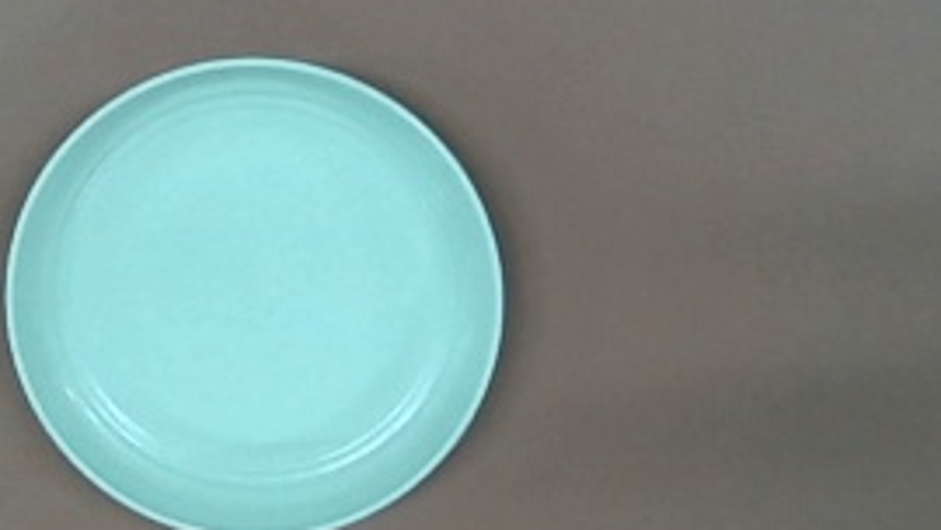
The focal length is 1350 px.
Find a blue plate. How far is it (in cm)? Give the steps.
Pixel: (256, 259)
Edges: (8, 299), (500, 299)
Size in the image = 500 − 8 = 492 px
True size ≈ 19.7 cm
Depth = focal length × true size / size in the image = 1350 × 19.7 / 492 = 54.1 cm
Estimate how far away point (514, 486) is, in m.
0.578
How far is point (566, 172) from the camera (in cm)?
54.9
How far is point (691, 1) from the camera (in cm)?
53.5
